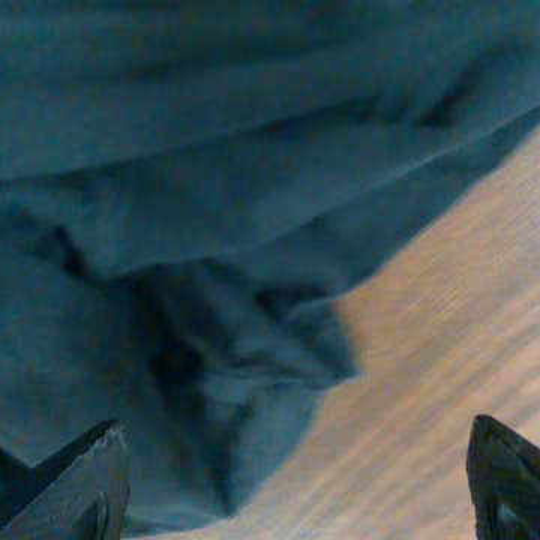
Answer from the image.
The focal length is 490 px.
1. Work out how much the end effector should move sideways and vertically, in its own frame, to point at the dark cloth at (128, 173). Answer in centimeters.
6.1 to the left, 2.8 up
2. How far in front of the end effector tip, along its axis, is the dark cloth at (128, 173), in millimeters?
99
